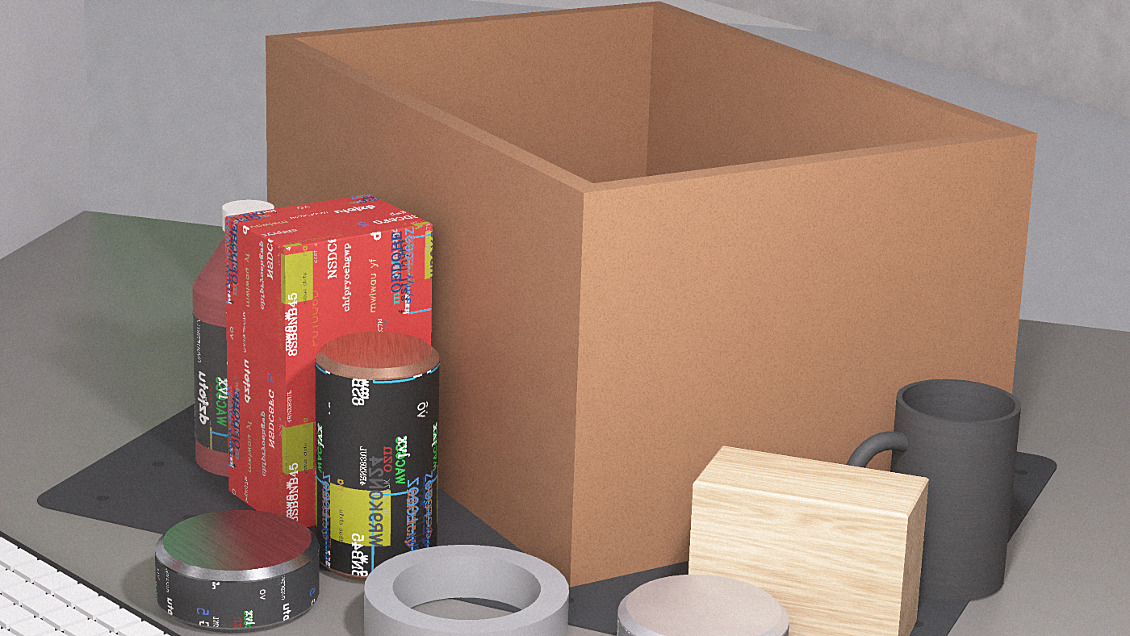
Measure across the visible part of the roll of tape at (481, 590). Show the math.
Actual size ≈ 10.4 cm
Endpoints: (364, 590), (568, 590)
Size in the image = 568 − 364 = 204 px
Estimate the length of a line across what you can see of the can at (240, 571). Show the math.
Actual size ≈ 8.3 cm
Endpoints: (155, 571), (318, 571)
Size in the image = 318 − 155 = 163 px
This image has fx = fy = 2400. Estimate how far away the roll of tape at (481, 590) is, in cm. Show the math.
Distance from the camera = focal length × actual size / size in the image = 2400 × 10.4 / 204 = 122.4 cm
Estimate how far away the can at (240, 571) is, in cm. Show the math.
Distance from the camera = focal length × actual size / size in the image = 2400 × 8.3 / 163 = 122.2 cm
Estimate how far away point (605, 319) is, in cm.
125.0
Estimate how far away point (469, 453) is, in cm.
137.3
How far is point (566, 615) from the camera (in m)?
1.224
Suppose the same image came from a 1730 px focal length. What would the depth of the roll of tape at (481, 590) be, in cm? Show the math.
Distance from the camera = focal length × actual size / size in the image = 1730 × 10.4 / 204 = 88.2 cm
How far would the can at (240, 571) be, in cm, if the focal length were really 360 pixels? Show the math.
Distance from the camera = focal length × actual size / size in the image = 360 × 8.3 / 163 = 18.3 cm
